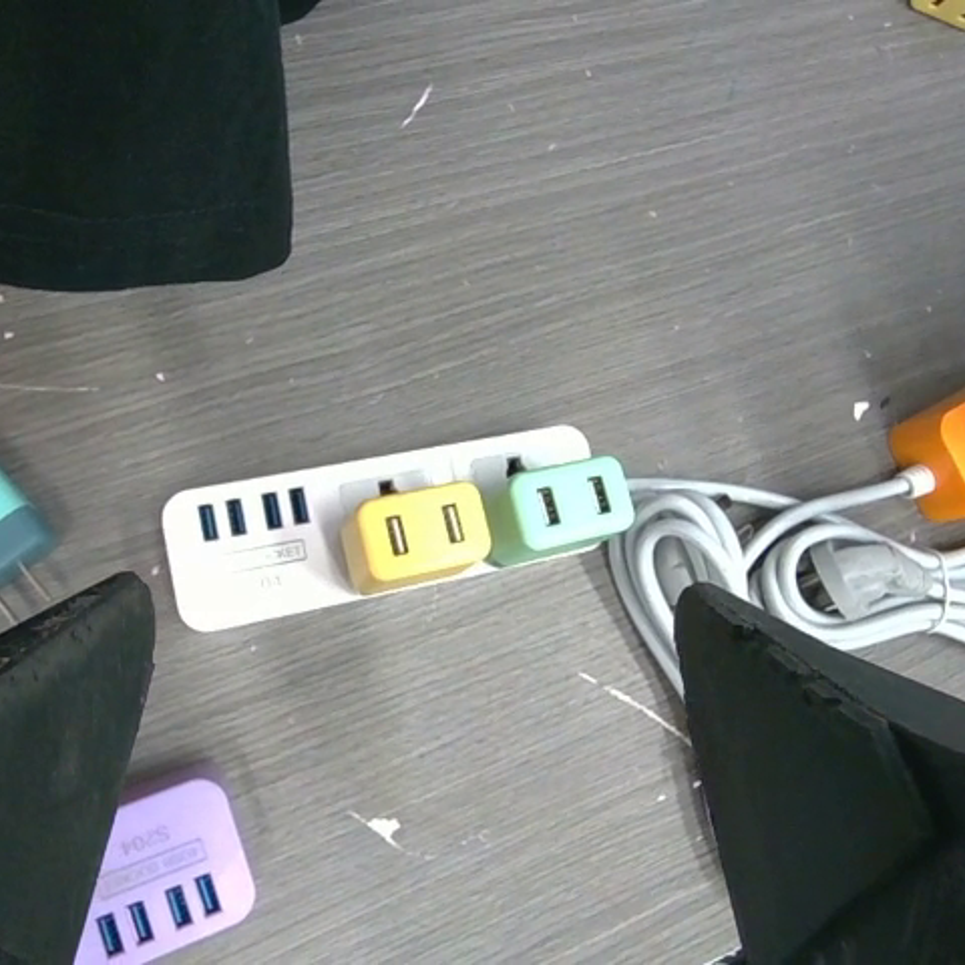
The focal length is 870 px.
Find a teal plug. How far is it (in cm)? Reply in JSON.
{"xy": [559, 511], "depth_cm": 27.4}
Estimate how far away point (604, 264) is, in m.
0.377
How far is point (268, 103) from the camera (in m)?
0.151
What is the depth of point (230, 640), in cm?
32.0
